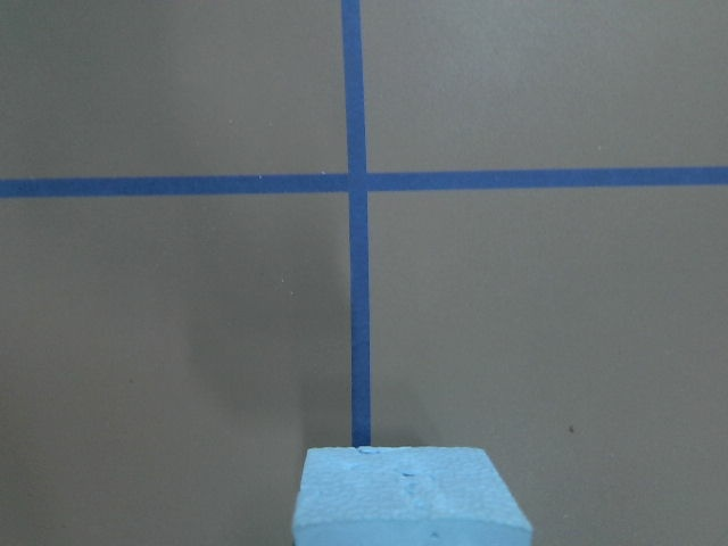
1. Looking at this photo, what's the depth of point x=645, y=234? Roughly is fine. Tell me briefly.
Along the camera's viewing axis, point x=645, y=234 is 0.28 m out.
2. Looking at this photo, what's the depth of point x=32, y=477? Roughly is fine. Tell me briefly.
Along the camera's viewing axis, point x=32, y=477 is 0.28 m out.
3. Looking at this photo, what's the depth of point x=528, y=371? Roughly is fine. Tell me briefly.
Along the camera's viewing axis, point x=528, y=371 is 0.28 m out.
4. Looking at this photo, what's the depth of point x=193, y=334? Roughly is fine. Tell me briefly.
Along the camera's viewing axis, point x=193, y=334 is 0.28 m out.
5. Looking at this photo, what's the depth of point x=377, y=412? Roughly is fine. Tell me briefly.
Along the camera's viewing axis, point x=377, y=412 is 0.28 m out.
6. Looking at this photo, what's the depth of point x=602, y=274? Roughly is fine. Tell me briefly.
Along the camera's viewing axis, point x=602, y=274 is 0.28 m out.
